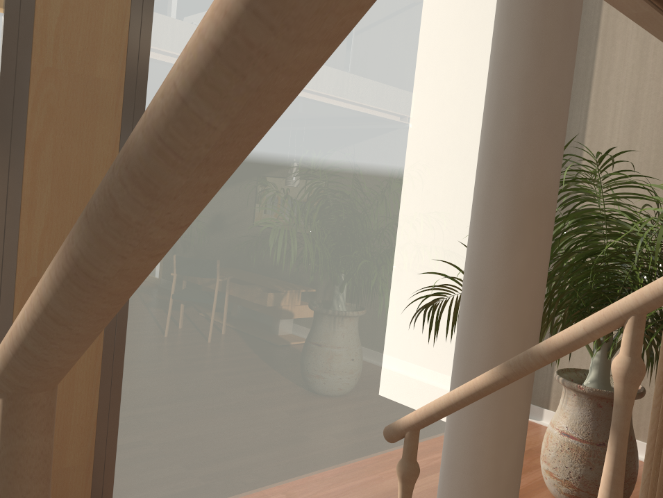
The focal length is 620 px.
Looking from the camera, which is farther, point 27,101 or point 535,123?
point 27,101

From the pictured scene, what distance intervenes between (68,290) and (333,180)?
314cm

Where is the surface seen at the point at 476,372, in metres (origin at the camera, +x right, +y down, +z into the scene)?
(0.35, 0.30, 1.49)

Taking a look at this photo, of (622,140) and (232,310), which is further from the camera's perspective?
(622,140)

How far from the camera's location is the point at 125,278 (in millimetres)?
272

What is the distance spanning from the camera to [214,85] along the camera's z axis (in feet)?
0.65

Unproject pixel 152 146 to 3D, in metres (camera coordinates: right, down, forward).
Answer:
(-0.06, -0.04, 0.22)

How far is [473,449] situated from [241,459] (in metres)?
1.99

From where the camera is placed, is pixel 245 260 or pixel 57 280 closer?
pixel 57 280

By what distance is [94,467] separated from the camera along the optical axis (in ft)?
8.68

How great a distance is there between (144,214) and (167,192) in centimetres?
2

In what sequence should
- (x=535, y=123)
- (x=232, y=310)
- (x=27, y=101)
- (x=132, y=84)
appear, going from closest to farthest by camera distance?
(x=535, y=123) < (x=27, y=101) < (x=132, y=84) < (x=232, y=310)

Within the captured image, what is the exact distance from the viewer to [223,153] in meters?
0.22

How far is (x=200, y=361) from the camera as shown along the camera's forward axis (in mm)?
2961

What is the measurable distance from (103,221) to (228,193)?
2734 mm

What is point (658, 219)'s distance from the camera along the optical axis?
2584mm

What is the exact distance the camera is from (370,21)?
343 cm

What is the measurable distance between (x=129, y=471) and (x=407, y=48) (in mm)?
2736

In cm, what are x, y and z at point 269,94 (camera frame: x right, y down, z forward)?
(-2, -5, 20)

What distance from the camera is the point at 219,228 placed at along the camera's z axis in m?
2.93

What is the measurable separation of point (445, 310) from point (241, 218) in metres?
1.84

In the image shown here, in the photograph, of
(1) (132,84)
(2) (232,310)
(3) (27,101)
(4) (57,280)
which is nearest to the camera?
(4) (57,280)

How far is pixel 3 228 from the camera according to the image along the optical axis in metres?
2.28
